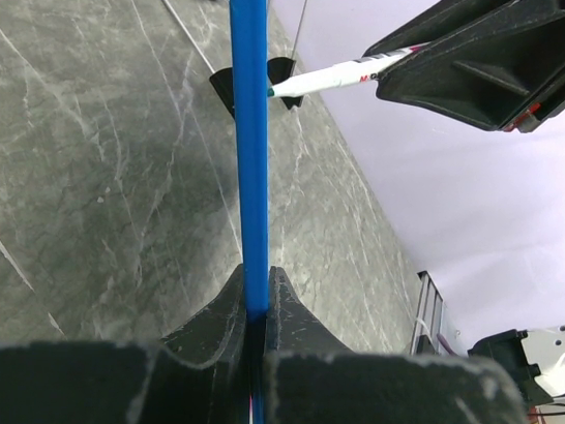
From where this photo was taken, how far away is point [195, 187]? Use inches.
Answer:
about 13.5 in
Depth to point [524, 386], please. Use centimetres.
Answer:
about 44.5 cm
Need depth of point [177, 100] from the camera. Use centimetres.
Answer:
about 37.3 cm
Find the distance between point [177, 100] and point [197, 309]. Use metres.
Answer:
about 0.194 m
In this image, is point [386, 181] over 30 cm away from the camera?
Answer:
yes
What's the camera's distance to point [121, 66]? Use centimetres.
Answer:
about 33.1 cm
